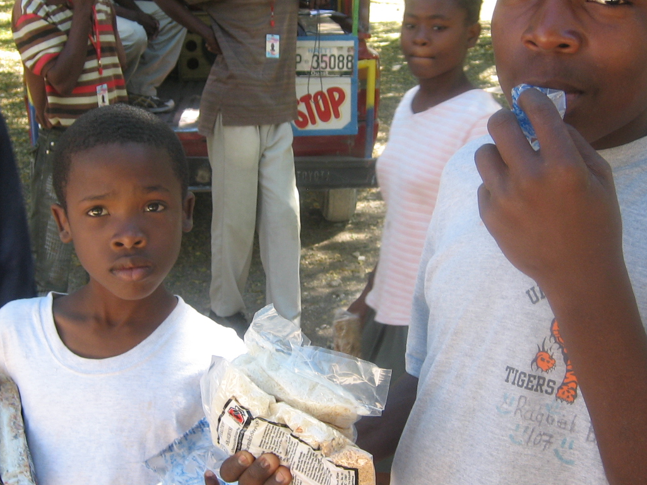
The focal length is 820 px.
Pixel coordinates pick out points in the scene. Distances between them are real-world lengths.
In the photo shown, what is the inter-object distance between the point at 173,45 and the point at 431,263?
5.46 metres

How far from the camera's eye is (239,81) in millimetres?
4288

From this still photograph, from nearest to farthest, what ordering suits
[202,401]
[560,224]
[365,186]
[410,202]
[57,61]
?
[560,224] → [202,401] → [410,202] → [57,61] → [365,186]

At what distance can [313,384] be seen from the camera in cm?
117

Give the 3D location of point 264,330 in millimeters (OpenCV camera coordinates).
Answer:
(-93, 138, 1286)

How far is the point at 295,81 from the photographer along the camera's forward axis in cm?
453

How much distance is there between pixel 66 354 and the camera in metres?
1.56

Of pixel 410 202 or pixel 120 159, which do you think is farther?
pixel 410 202

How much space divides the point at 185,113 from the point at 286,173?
1.80 m

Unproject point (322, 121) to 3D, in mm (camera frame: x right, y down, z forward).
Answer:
(-5, -747, 5078)

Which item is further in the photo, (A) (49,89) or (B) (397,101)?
(B) (397,101)

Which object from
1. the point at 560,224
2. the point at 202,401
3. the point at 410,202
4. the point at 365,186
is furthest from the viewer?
the point at 365,186

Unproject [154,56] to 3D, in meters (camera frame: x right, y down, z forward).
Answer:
(-1.33, -1.46, 6.43)

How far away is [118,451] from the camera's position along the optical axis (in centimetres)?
152

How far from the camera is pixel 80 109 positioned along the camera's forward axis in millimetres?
3959

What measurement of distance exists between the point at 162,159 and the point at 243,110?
2680mm

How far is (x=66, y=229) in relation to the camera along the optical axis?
68.5 inches

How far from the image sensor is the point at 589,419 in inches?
42.9

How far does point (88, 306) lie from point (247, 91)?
2799mm

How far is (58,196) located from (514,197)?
120cm

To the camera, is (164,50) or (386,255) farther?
(164,50)

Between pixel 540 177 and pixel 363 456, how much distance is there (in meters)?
0.46

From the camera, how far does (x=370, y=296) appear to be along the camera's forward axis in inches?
107
